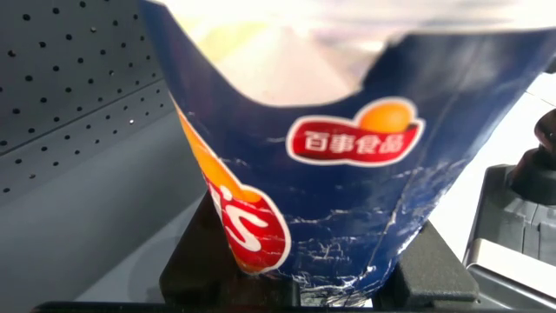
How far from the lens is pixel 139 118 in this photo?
1.255 feet

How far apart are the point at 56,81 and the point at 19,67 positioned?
3.1cm

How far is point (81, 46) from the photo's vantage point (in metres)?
0.29

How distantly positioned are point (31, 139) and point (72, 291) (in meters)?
0.16

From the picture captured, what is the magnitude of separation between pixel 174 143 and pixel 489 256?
0.45m

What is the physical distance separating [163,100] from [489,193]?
1.703 ft

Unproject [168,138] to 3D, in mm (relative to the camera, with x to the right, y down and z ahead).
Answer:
(-146, -29, 383)

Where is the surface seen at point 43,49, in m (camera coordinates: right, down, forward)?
(-0.218, -0.104, 0.263)

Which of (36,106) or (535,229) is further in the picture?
(535,229)

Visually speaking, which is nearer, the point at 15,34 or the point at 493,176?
the point at 15,34

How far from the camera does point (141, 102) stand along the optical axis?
0.38 m

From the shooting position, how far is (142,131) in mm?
388

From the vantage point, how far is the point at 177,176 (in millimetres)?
338

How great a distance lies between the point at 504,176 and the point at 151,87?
56.4 centimetres

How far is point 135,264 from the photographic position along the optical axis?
0.26 meters

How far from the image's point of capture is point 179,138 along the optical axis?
0.39 m

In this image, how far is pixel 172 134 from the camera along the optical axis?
38.9 cm

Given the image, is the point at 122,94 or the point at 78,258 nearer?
the point at 78,258

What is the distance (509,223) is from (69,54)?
59.7 centimetres

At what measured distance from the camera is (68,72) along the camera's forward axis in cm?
28.9

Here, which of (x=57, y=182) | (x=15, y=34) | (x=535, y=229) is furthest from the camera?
(x=535, y=229)

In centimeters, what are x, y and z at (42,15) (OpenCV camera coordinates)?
(-20.9, -12.9, 25.2)

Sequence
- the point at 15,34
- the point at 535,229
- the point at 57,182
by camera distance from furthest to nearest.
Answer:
the point at 535,229, the point at 57,182, the point at 15,34
